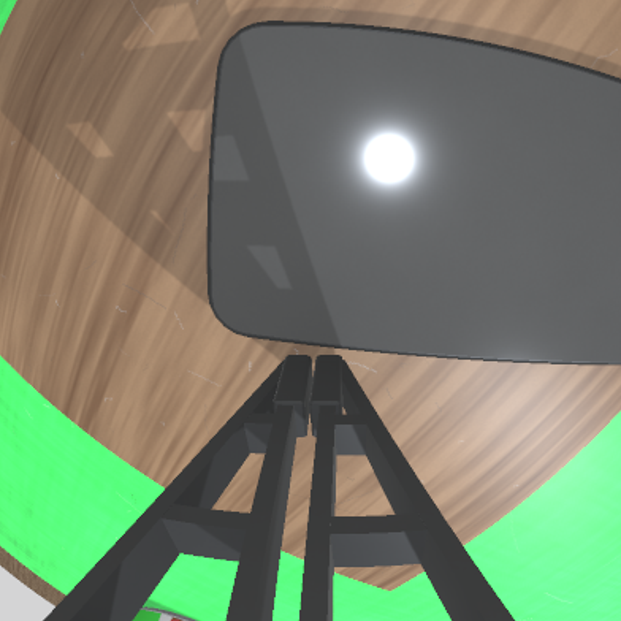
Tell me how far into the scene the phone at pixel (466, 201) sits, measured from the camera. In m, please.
Approximately 0.082 m.
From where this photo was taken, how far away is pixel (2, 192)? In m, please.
Depth: 0.109 m.
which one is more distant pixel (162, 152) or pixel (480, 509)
Pixel (480, 509), it's more distant.
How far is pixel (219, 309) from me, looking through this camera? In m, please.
Roughly 0.101 m.
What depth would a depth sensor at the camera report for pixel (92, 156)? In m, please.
Depth: 0.099 m.
